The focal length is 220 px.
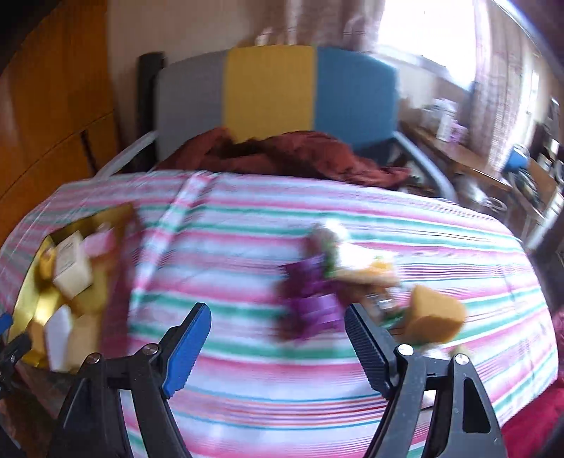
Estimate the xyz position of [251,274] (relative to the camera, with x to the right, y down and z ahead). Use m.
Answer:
(-0.033, 0.036, 0.271)

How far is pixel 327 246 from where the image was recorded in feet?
0.906

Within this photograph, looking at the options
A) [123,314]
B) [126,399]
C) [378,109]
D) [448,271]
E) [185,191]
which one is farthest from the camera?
[378,109]

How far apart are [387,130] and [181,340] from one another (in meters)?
1.016

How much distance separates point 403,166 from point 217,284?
1274 millimetres

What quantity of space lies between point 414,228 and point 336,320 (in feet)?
0.860

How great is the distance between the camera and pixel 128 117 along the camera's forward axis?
3.271 feet

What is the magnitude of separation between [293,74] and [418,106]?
31.58 inches

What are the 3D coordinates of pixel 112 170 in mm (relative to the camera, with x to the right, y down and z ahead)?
(-630, -292, 617)

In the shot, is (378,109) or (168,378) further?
(378,109)

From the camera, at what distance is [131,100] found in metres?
0.919

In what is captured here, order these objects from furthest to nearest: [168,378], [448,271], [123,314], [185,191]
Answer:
[185,191] → [448,271] → [123,314] → [168,378]

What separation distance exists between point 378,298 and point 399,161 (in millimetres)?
1167

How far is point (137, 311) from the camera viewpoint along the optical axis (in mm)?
226

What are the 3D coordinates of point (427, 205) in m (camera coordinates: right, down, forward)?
(0.337, -0.092, 0.396)

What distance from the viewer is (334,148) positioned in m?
0.500

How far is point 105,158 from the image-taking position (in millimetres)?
948

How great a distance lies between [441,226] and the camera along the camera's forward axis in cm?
35.0

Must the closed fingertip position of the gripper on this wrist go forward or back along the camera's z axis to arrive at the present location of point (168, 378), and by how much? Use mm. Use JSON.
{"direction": "back", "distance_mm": 69}

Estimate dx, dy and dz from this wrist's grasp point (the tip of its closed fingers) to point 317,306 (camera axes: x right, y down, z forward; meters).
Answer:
(0.040, 0.025, 0.083)

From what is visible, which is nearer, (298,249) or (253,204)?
(298,249)

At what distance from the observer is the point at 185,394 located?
16.4 centimetres

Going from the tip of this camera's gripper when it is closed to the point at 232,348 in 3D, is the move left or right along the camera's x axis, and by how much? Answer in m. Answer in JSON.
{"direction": "left", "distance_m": 0.048}

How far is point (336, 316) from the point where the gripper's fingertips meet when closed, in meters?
0.101

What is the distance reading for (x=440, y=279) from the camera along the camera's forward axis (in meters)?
0.266

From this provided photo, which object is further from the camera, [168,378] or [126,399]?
[126,399]

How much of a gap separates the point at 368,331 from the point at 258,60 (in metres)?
0.992
